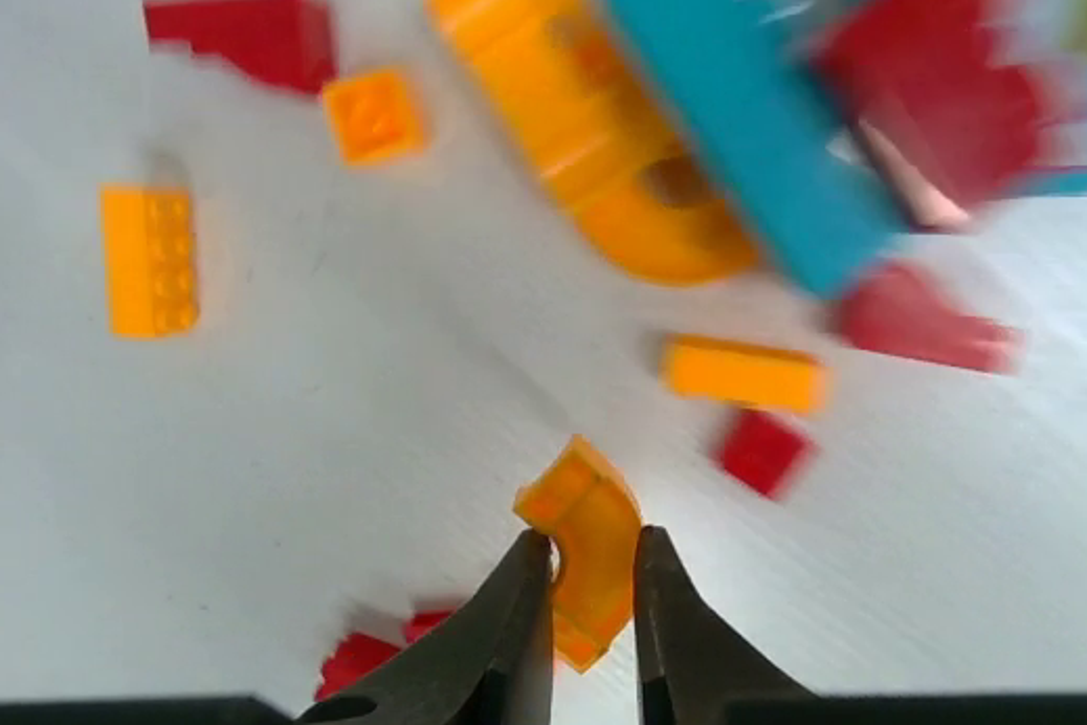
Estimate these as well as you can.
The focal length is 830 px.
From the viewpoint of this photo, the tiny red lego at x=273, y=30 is 15.8 centimetres away.
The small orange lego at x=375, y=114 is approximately 1.8 centimetres in width.
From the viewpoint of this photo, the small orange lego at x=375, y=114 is 16.5 centimetres away.
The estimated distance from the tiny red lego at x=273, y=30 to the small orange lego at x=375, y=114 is 2.4 centimetres.
